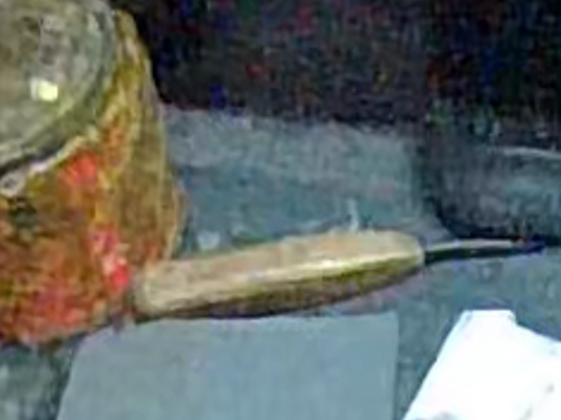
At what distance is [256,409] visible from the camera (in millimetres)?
528

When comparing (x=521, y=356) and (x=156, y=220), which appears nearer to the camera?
(x=521, y=356)

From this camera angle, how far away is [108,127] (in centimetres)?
53.8

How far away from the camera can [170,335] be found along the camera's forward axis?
55.8 cm

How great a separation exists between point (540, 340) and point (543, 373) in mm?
13

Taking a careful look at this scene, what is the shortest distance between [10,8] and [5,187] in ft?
0.254

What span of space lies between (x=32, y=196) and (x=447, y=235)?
157 mm

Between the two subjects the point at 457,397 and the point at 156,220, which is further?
the point at 156,220

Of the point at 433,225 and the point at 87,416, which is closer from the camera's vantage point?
the point at 87,416

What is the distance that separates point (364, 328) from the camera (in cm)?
55.4

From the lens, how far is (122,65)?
54.5 centimetres

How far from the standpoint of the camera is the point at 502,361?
0.525 metres

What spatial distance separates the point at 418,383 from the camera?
1.742 feet

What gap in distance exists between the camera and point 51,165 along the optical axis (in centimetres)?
52.5

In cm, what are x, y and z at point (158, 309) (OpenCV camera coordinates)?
(-4.4, 3.6, 57.2)

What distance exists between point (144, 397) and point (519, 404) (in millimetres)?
128

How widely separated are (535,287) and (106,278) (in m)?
0.156

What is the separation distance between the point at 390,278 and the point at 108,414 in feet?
0.379

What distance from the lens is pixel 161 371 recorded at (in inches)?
21.42

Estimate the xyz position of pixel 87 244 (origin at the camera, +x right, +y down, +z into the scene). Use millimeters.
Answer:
(-68, 12, 554)

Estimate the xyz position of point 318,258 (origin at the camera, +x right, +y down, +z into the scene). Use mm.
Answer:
(14, 18, 568)
